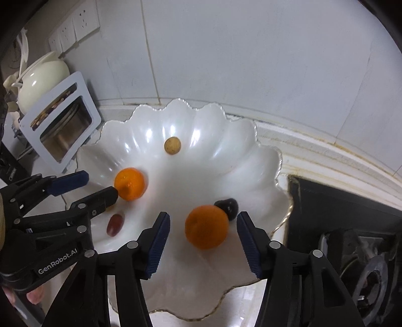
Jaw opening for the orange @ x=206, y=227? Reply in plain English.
A grasp on the orange @ x=206, y=227 requires a jaw opening of about 0.046 m.
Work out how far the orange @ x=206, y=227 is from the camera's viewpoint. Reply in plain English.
The range from the camera to the orange @ x=206, y=227 is 0.143 m.
